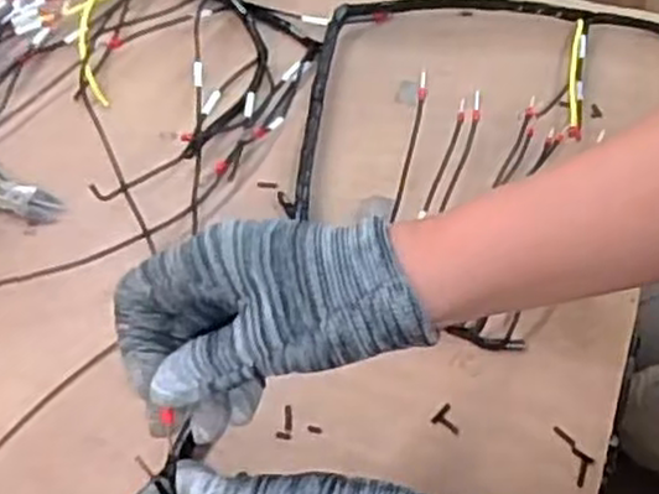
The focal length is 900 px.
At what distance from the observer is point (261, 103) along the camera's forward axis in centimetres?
67.1

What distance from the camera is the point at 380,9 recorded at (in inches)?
27.35

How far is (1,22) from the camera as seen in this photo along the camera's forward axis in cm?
71.7

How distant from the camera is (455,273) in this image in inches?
14.24

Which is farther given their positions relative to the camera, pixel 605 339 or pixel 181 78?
pixel 181 78

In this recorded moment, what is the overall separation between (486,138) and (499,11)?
0.394ft

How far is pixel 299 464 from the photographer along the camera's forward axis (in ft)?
1.72

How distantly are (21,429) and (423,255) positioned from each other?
0.31 metres

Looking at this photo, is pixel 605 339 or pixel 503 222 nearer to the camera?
pixel 503 222

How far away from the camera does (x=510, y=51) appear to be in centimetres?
67.9

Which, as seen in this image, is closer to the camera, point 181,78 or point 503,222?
point 503,222

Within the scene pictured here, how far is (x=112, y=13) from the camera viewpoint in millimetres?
755

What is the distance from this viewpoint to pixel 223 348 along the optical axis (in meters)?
0.37

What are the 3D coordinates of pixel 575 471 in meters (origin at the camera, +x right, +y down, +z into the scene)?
(0.139, 0.127, 0.493)

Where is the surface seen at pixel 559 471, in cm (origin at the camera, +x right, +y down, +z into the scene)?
(13.0, 12.7, 49.4)

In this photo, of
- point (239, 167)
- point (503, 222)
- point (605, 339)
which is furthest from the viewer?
point (239, 167)

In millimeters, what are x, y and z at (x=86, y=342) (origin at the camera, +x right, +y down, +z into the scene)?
(-145, 58, 588)

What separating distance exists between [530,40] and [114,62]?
0.31 meters

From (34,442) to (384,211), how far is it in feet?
0.83

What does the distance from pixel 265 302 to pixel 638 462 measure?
522mm

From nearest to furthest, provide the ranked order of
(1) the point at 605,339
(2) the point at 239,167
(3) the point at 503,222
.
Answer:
(3) the point at 503,222, (1) the point at 605,339, (2) the point at 239,167

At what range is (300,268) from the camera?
14.29 inches

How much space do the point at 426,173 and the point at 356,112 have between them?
0.08 metres
